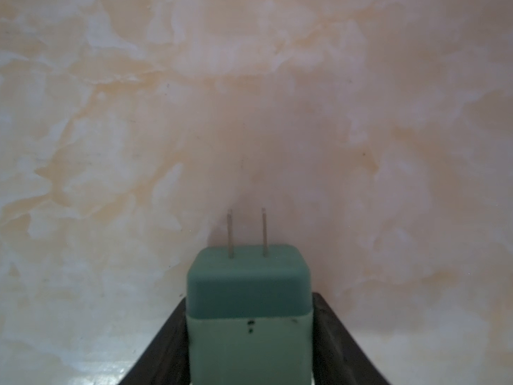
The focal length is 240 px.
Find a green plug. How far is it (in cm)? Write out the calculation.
Pixel: (247, 293)
Edges: (186, 301), (311, 301)
Span in the image = 311 - 186 = 125 px
True span ≈ 3.9 cm
Distance from the camera = focal length · true span / span in the image = 240 · 3.9 / 125 = 7.5 cm
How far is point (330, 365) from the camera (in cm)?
7.2
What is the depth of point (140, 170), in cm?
10.1
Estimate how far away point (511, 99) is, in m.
0.102
